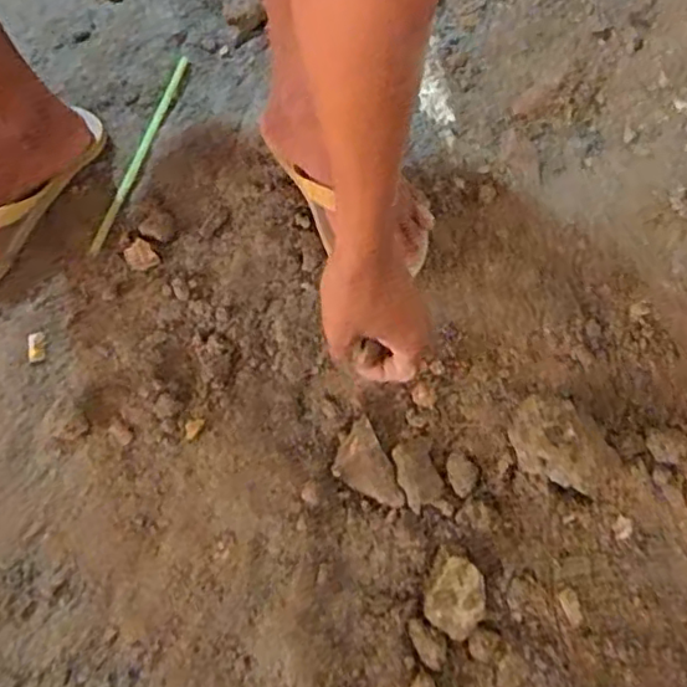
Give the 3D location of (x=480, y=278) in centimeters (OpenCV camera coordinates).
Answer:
(13.0, -6.4, 66.8)

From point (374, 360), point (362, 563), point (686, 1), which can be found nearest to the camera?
point (374, 360)

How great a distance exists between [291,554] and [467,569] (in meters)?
0.137

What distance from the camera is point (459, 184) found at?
2.302 feet

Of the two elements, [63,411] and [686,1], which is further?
[686,1]

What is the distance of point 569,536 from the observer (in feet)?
1.975

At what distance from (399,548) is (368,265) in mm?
253

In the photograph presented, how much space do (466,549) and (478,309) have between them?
202mm

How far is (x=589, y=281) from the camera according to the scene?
0.666 metres

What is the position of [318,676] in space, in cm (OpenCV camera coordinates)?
(-1.6, 23.5, 57.6)

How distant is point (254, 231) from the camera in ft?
2.245

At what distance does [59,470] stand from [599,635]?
0.446m

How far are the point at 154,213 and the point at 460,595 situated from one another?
43.9 cm

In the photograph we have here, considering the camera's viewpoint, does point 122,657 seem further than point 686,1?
No

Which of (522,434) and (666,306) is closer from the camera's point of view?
(522,434)

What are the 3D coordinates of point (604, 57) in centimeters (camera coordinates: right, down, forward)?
(29.6, -32.4, 75.0)

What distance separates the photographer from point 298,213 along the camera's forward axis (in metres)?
0.686

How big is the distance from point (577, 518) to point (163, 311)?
0.396 meters

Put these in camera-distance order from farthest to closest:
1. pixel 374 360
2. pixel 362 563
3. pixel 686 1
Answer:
1. pixel 686 1
2. pixel 362 563
3. pixel 374 360

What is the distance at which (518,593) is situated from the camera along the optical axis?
593mm

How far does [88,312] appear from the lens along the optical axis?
0.668 meters

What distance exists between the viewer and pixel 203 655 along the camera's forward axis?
586 mm

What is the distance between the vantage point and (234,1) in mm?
771
